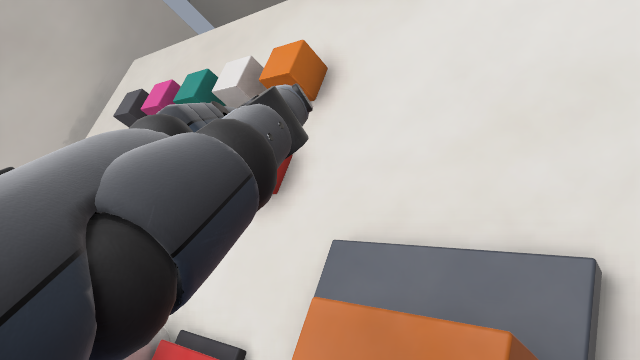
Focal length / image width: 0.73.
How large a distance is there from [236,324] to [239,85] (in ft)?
0.838

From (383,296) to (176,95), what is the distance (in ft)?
1.346

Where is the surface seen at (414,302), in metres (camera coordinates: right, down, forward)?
(0.056, 0.073, 0.280)

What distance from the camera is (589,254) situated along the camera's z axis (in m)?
0.254

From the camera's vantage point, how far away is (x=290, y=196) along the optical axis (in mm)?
428

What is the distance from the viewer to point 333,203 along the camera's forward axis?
39.1cm

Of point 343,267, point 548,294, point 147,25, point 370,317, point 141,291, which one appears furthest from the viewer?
point 147,25

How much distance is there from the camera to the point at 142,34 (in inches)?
39.82

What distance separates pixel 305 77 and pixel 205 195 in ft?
1.331

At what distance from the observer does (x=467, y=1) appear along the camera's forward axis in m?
0.425

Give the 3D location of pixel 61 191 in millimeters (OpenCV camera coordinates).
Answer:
(-37, 2, 68)

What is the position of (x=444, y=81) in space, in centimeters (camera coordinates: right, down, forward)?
(10.3, -8.1, 38.9)

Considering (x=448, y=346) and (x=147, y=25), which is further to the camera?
(x=147, y=25)

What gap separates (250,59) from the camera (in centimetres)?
52.5

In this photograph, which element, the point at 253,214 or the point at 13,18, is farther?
the point at 13,18

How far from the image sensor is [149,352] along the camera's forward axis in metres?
0.390

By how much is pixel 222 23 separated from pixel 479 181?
103.1 cm

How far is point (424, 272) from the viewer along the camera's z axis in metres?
0.286

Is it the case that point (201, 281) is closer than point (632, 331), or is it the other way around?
point (201, 281)

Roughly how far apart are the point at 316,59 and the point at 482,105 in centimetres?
19.7

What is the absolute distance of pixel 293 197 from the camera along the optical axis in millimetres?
425

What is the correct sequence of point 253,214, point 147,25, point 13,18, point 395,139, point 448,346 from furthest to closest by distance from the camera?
point 147,25 > point 13,18 > point 395,139 > point 448,346 > point 253,214

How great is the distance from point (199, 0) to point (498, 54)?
0.956 metres
